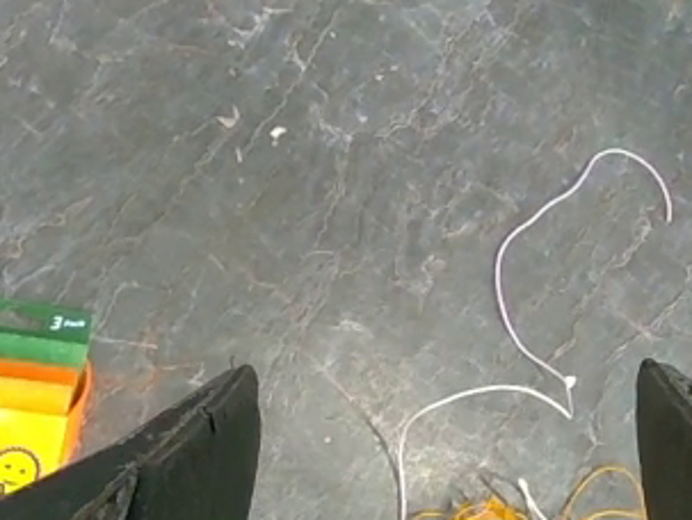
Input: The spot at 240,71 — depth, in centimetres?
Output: 46.4 cm.
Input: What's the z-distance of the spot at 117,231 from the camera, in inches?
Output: 17.2 in.
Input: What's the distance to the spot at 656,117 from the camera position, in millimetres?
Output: 520 mm.
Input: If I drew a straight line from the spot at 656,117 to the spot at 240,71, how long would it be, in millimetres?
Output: 245 mm.
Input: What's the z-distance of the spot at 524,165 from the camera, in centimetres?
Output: 49.3 cm.
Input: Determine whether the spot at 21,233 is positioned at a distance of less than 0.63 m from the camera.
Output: Yes.
